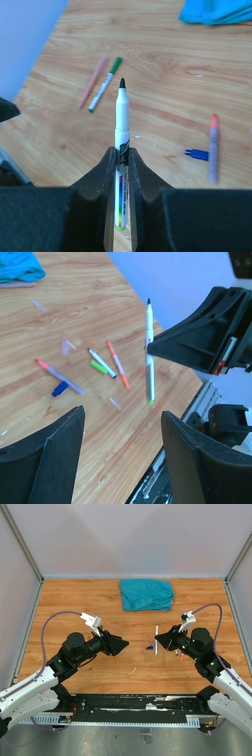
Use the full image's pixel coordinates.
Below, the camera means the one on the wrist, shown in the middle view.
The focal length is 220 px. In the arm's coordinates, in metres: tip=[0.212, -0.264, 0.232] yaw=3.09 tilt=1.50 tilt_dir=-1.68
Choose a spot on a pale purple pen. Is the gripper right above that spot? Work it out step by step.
Pale purple pen: pixel (62, 378)
Spot straight below the gripper: (30, 471)
Gap right in the image ≈ 0.012 m
Gap up in the image ≈ 0.162 m
Image right, in the arm's axes = (cos(yaw), sin(yaw)) = (cos(3.09), sin(3.09)) = (-0.999, 0.052)
Image up, in the arm's axes = (-sin(yaw), cos(yaw)) = (-0.052, -0.999)
Move = gap right × image right + gap up × image up = 0.012 × (-0.999, 0.052) + 0.162 × (-0.052, -0.999) = (-0.020, -0.161) m
New position = tip + move = (0.212, -0.264) + (-0.020, -0.161) = (0.192, -0.425) m
Length of the move = √((-0.020)² + (-0.161)²) = 0.162 m
Lined up (within 0.02 m)? 0.162 ≥ 0.02, so no
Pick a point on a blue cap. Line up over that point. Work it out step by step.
Blue cap: pixel (59, 389)
Spot straight below the gripper: (30, 471)
Gap right in the image ≈ 0.012 m
Gap up in the image ≈ 0.137 m
Image right, in the arm's axes = (cos(yaw), sin(yaw)) = (cos(3.09), sin(3.09)) = (-0.999, 0.052)
Image up, in the arm's axes = (-sin(yaw), cos(yaw)) = (-0.052, -0.999)
Move = gap right × image right + gap up × image up = 0.012 × (-0.999, 0.052) + 0.137 × (-0.052, -0.999) = (-0.019, -0.136) m
New position = tip + move = (0.212, -0.264) + (-0.019, -0.136) = (0.193, -0.400) m
Length of the move = √((-0.019)² + (-0.136)²) = 0.137 m
Lined up before moving (within 0.02 m)? 0.137 ≥ 0.02, so no
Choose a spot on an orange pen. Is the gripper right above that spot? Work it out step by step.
Orange pen: pixel (117, 364)
Spot straight below the gripper: (30, 471)
Gap right in the image ≈ 0.130 m
Gap up in the image ≈ 0.257 m
Image right, in the arm's axes = (cos(yaw), sin(yaw)) = (cos(3.09), sin(3.09)) = (-0.999, 0.052)
Image up, in the arm's axes = (-sin(yaw), cos(yaw)) = (-0.052, -0.999)
Move = gap right × image right + gap up × image up = 0.130 × (-0.999, 0.052) + 0.257 × (-0.052, -0.999) = (-0.143, -0.250) m
New position = tip + move = (0.212, -0.264) + (-0.143, -0.250) = (0.069, -0.514) m
Length of the move = √((-0.143)² + (-0.250)²) = 0.288 m
Lined up (within 0.02 m)? 0.288 ≥ 0.02, so no
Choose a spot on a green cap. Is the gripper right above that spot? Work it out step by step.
Green cap: pixel (98, 367)
Spot straight below the gripper: (30, 471)
Gap right in the image ≈ 0.082 m
Gap up in the image ≈ 0.223 m
Image right, in the arm's axes = (cos(yaw), sin(yaw)) = (cos(3.09), sin(3.09)) = (-0.999, 0.052)
Image up, in the arm's axes = (-sin(yaw), cos(yaw)) = (-0.052, -0.999)
Move = gap right × image right + gap up × image up = 0.082 × (-0.999, 0.052) + 0.223 × (-0.052, -0.999) = (-0.094, -0.219) m
New position = tip + move = (0.212, -0.264) + (-0.094, -0.219) = (0.118, -0.483) m
Length of the move = √((-0.094)² + (-0.219)²) = 0.238 m
Lined up (within 0.02 m)? 0.238 ≥ 0.02, so no
